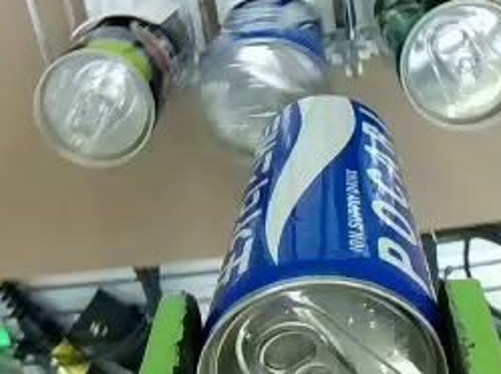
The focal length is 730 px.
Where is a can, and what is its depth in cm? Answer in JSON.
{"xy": [320, 362], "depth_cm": 13.2}
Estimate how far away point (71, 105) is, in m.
0.300
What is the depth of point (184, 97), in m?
0.431
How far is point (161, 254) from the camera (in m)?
0.470
